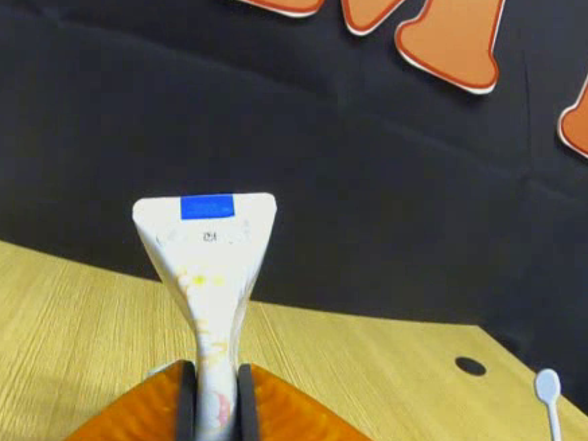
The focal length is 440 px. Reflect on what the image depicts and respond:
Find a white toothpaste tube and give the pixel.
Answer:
[209, 249]

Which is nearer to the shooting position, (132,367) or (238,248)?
(238,248)

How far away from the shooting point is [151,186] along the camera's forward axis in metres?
0.493

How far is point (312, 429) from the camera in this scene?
107mm

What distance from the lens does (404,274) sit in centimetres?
64.3

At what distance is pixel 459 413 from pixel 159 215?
48.0 cm

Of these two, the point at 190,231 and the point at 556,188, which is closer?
the point at 190,231

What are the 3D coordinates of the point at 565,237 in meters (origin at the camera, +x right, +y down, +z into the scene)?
(0.501, 0.048, 0.673)

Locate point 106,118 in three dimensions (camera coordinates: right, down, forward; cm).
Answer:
(-20.9, -13.0, 44.0)

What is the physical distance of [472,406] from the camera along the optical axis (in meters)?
0.471

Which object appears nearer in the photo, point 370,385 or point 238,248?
point 238,248

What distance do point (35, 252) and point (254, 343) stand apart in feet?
1.017

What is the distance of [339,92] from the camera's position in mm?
480

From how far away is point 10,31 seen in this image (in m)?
0.360

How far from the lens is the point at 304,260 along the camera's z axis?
591mm

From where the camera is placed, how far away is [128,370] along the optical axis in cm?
35.7

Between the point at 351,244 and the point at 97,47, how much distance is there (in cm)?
43.0

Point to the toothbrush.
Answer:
(549, 395)

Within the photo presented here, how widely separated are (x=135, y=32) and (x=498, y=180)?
53.2cm
